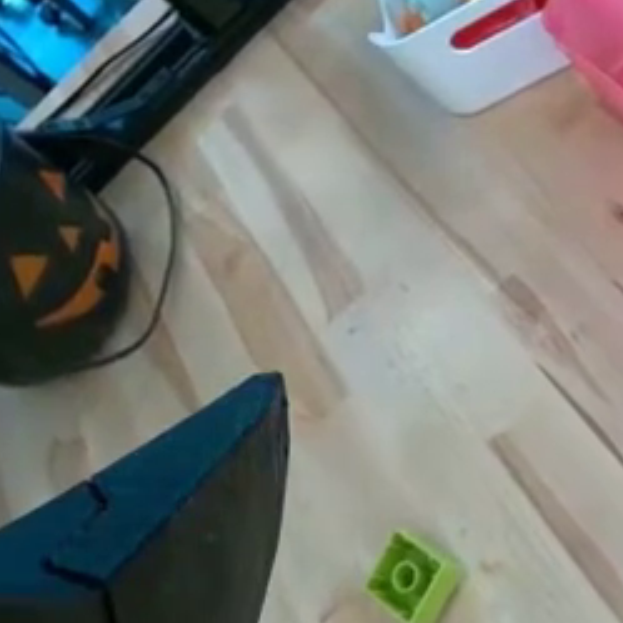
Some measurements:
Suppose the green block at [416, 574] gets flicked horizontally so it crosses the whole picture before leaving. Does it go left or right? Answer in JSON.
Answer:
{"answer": "left"}
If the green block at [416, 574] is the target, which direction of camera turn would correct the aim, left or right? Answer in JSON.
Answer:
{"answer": "right"}
